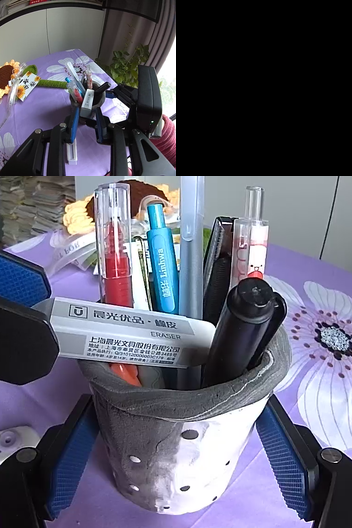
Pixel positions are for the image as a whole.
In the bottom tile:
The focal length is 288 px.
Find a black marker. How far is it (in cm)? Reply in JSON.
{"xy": [245, 326], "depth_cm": 6.2}
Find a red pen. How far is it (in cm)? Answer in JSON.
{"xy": [115, 256], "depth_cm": 9.0}
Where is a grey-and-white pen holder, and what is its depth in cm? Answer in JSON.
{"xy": [180, 461], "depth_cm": 8.6}
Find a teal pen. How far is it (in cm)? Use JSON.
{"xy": [161, 265], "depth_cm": 10.3}
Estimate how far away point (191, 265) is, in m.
0.101
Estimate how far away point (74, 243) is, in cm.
29.3
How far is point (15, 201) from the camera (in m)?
1.249
